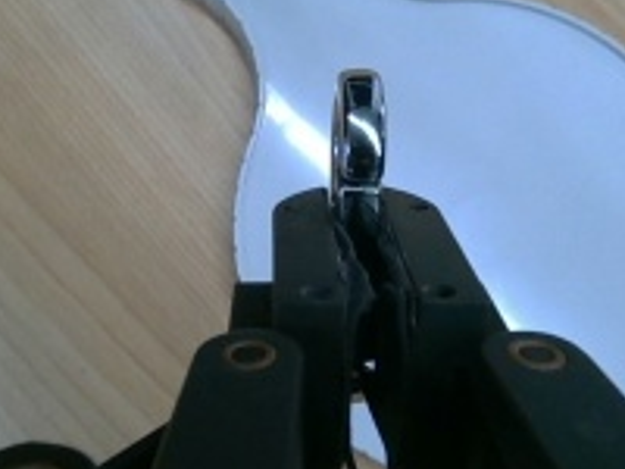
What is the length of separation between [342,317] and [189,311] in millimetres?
161

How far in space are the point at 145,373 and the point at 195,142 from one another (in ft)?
0.27

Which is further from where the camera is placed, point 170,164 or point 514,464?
point 170,164

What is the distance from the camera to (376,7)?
24.6 centimetres

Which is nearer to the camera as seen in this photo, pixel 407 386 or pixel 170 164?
pixel 407 386

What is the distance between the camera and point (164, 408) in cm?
22.9

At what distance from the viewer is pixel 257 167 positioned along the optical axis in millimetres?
231

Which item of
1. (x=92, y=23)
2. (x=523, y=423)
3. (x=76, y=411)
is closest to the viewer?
(x=523, y=423)

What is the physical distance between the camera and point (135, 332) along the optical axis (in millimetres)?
231

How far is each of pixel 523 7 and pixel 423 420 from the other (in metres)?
0.21

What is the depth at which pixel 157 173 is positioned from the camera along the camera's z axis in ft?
0.79

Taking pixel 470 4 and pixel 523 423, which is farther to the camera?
pixel 470 4

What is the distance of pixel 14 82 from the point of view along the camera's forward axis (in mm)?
241

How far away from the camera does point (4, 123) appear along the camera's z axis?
0.24 meters

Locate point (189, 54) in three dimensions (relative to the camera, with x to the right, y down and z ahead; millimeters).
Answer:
(-46, -67, 247)

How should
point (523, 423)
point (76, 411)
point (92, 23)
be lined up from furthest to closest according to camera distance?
point (92, 23)
point (76, 411)
point (523, 423)

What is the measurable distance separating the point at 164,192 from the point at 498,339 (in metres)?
0.18

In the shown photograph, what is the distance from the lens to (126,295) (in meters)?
0.23

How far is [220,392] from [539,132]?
204mm

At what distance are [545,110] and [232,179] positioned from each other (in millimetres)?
115

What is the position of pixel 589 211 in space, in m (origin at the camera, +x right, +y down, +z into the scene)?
(0.096, -0.008, 0.239)

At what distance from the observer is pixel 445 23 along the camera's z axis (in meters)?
0.25

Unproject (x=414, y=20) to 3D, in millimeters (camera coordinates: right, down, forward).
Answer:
(37, -78, 246)
